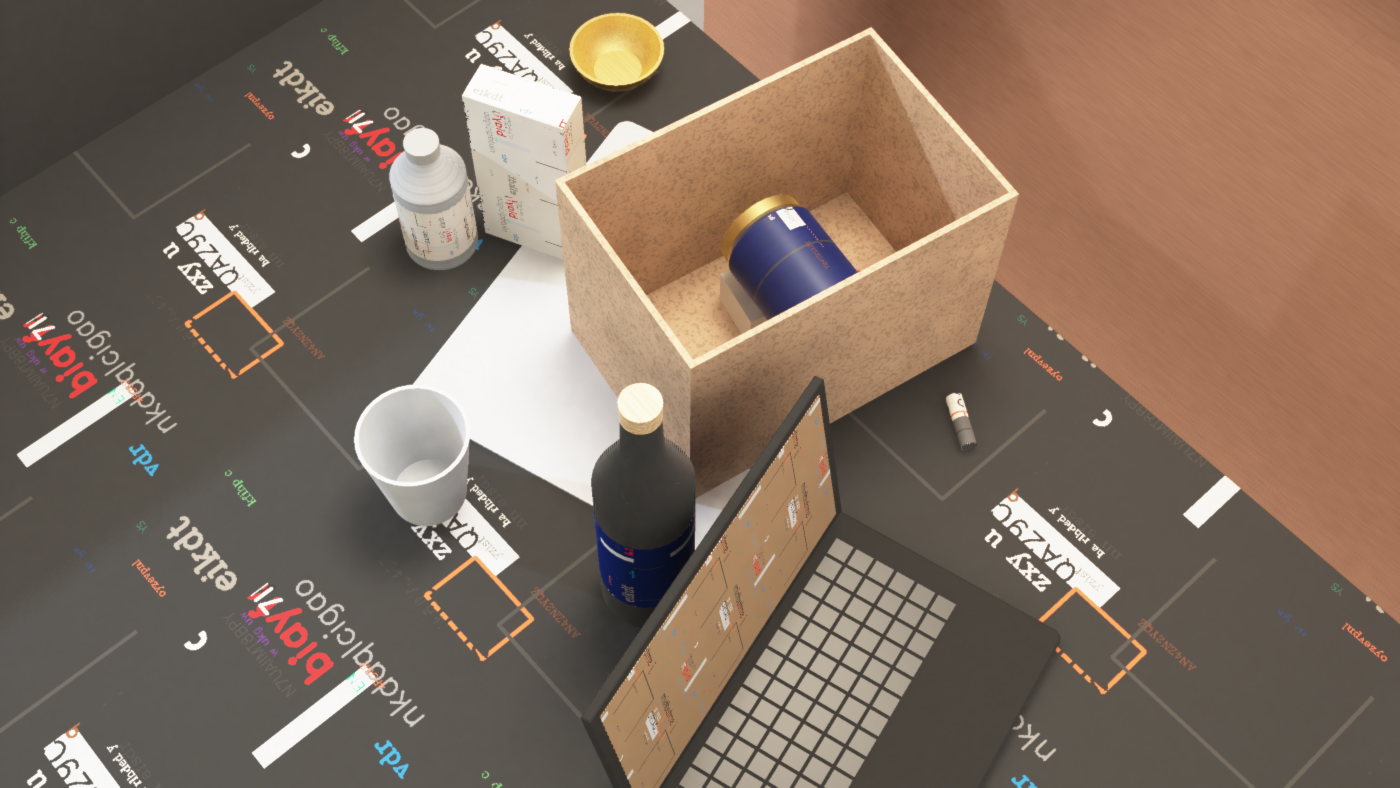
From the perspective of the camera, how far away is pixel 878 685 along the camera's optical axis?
1.32 metres

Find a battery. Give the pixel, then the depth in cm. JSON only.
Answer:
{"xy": [961, 421], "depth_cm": 144.2}

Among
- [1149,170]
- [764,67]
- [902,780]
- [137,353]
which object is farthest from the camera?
[764,67]

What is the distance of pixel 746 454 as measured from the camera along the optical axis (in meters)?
1.40

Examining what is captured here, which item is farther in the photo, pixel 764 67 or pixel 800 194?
pixel 764 67

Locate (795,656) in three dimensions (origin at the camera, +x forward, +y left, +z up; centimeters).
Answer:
(133.6, -7.6, -20.9)

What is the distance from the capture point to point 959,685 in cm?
132.6

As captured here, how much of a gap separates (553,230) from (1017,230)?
2.299 feet

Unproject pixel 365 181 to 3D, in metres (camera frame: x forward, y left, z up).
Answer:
(1.580, 0.315, 0.200)

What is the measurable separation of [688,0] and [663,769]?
1.88 meters

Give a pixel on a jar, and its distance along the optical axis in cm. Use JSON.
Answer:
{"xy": [782, 255], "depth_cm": 138.9}

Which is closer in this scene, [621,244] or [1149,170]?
[621,244]

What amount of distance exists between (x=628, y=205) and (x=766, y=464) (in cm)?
28.7

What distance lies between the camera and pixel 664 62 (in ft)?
5.43

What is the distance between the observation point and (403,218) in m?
1.48

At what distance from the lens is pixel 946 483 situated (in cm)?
142.8

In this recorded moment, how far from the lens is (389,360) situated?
148.3 centimetres

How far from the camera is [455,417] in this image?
4.464 feet

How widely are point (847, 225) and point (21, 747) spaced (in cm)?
82.9
